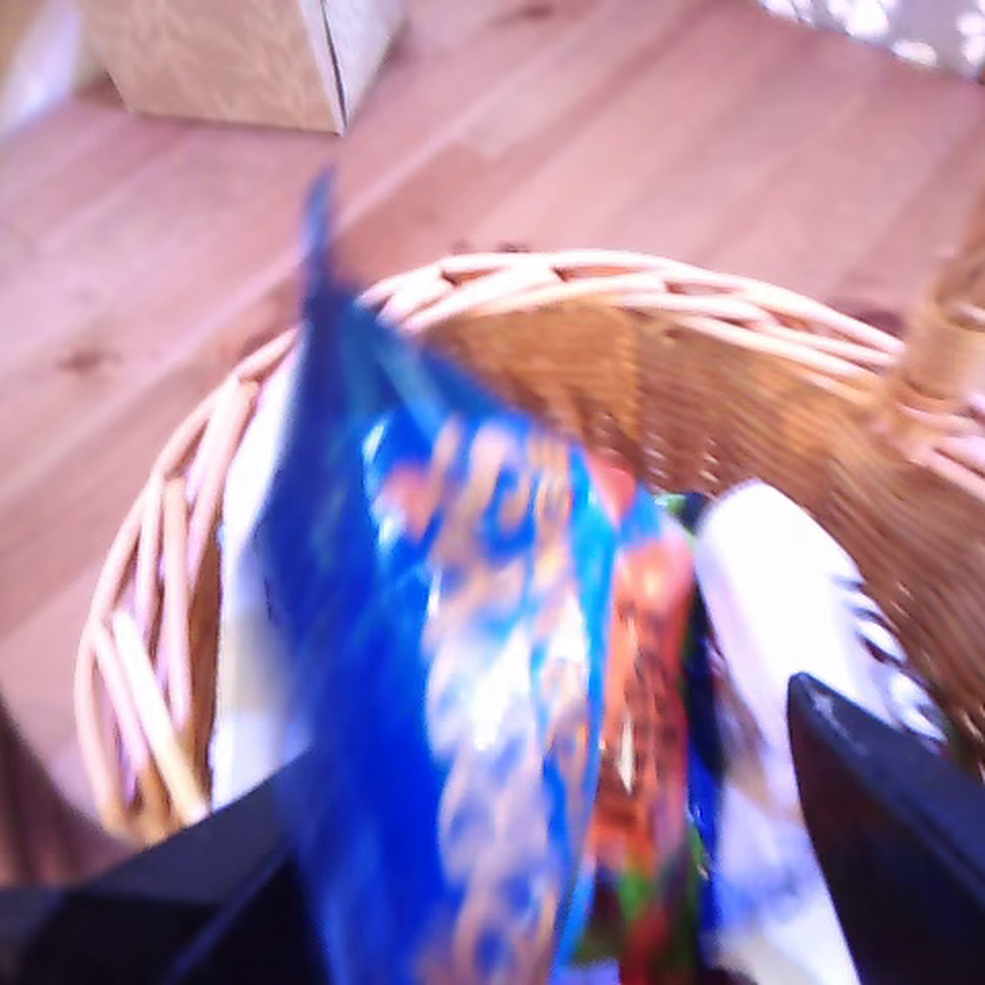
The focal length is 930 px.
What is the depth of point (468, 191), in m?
0.41
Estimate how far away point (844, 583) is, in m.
0.17
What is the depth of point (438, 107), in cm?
43.8
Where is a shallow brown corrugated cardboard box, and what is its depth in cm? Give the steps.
Pixel: (265, 62)
Edges: (105, 66), (378, 66)
Size in the image = 378 − 105 = 273 px
True size ≈ 12.2 cm
Distance from the camera = focal length × true size / size in the image = 930 × 12.2 / 273 = 41.6 cm
